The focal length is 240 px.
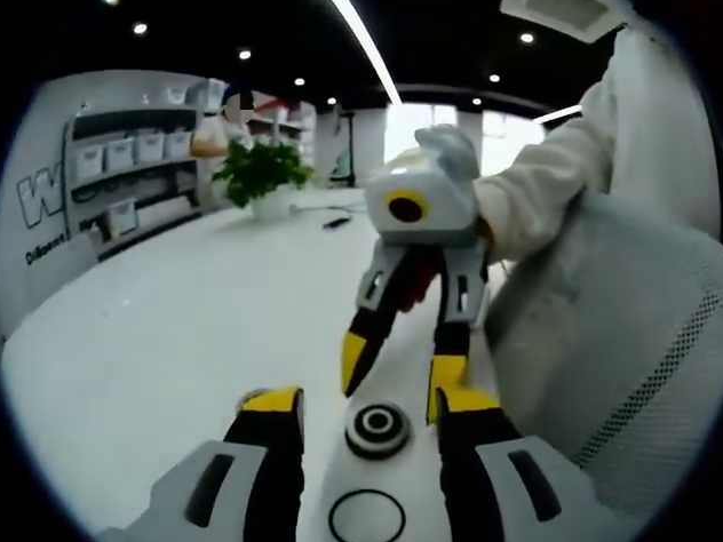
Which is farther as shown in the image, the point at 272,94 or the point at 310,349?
the point at 272,94

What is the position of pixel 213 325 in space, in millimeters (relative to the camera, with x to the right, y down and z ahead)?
(-184, 66, 257)

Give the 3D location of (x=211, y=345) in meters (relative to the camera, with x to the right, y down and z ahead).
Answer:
(-0.166, 0.081, 0.222)

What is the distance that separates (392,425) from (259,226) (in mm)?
733

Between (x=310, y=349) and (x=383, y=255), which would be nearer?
(x=383, y=255)

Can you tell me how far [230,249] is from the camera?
52.6cm

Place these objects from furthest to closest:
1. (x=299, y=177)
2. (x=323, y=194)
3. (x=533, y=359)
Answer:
1. (x=323, y=194)
2. (x=299, y=177)
3. (x=533, y=359)

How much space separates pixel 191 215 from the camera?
6.796 ft

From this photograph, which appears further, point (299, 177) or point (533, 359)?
point (299, 177)

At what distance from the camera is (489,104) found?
3818mm

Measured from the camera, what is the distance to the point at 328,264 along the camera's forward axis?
1.401 ft

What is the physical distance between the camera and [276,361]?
0.21m

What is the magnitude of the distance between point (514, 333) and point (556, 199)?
15.7cm

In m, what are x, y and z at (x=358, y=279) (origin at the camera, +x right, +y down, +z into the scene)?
(-0.004, 0.013, 0.369)

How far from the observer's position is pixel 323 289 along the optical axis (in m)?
0.34

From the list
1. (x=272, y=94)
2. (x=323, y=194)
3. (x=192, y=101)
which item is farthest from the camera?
(x=272, y=94)

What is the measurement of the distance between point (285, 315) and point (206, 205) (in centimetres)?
212.2

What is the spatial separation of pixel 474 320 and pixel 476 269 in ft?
0.12

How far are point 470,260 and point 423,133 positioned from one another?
0.313 feet

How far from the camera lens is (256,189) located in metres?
0.71

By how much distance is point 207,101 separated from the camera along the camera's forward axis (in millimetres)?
1728

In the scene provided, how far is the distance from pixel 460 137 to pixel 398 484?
22.4 cm

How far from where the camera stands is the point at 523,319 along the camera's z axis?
0.22 metres
